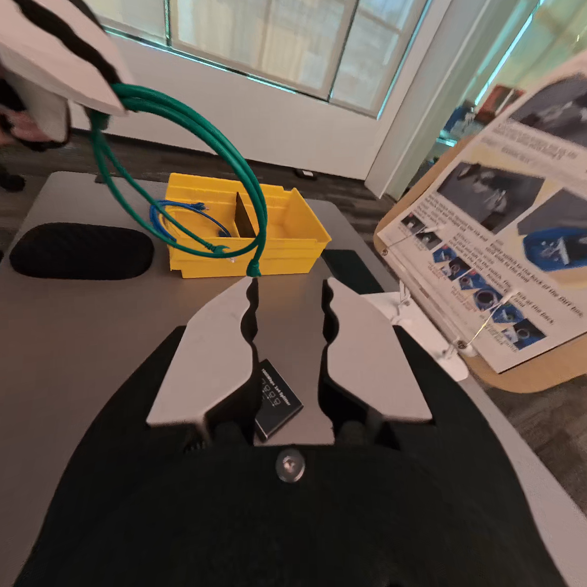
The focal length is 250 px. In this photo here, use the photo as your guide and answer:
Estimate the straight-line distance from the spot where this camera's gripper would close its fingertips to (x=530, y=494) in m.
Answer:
0.505

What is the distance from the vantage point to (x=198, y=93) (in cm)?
221.8

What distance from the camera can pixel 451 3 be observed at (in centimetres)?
235.5

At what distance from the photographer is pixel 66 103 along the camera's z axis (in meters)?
0.149

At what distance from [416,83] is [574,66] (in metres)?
3.303

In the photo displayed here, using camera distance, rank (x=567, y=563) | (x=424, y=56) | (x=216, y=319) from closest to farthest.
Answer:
(x=216, y=319)
(x=567, y=563)
(x=424, y=56)

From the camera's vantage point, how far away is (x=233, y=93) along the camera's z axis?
2.306 metres

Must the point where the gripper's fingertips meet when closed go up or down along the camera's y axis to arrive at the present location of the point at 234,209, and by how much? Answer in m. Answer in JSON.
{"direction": "up", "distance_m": 0.193}

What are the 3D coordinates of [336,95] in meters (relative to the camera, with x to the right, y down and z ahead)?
(0.462, -2.147, 2.666)

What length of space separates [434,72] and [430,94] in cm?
19.5

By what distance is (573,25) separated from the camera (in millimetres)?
2985

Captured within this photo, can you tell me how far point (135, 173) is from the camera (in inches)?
78.55

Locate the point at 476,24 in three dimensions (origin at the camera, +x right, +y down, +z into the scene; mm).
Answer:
(1645, -2417, 2214)

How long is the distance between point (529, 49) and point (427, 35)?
5.503 feet

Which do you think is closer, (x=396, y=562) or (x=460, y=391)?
(x=396, y=562)

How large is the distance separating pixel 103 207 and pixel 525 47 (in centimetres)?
493.0

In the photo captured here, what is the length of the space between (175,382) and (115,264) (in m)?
0.433

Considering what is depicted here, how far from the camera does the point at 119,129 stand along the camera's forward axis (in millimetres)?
2206

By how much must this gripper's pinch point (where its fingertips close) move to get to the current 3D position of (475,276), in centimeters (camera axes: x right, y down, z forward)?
(25.4, -1.7, 19.7)

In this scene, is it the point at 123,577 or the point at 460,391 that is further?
the point at 460,391

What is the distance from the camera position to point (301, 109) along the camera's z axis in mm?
2603

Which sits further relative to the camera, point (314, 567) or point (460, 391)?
point (460, 391)

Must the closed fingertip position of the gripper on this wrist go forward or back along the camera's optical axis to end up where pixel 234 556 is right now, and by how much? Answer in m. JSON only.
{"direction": "back", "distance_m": 0.106}

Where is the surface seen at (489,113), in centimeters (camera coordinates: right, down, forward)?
(237.1, -218.6, 298.7)

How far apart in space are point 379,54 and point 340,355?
11.839ft

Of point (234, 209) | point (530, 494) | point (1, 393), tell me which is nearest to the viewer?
point (1, 393)

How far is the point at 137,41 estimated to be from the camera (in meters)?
1.891
